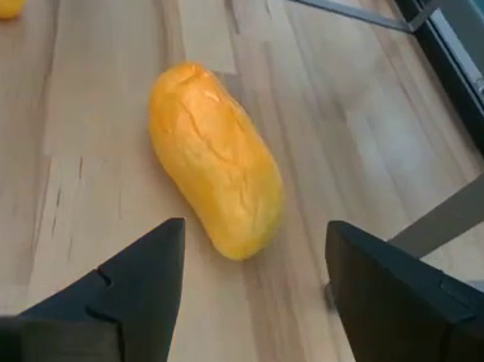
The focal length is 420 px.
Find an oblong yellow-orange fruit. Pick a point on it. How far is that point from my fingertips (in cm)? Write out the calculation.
Where the fingertips would meet: pixel (264, 235), depth ≈ 10.9 cm
Oblong yellow-orange fruit: pixel (215, 160), depth ≈ 21.8 cm
Forward = object depth - fingertip depth = 21.8 - 10.9 = 10.9 cm
Right of the fingertips ≈ -1.5 cm
Down from the fingertips ≈ -2.0 cm
Distance = sqrt(forward^2 + right^2 + down^2) = sqrt(10.9^2 + (-1.5)^2 + (-2.0)^2) = 11.2 cm
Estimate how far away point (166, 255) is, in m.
0.083
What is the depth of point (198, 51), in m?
0.332
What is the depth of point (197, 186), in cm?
22.3
